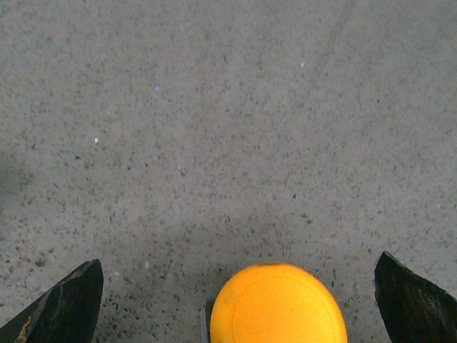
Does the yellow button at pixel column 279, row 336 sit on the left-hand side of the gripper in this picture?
no
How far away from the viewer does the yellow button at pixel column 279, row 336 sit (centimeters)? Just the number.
9
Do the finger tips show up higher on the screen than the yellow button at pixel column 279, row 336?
yes
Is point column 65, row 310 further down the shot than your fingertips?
yes
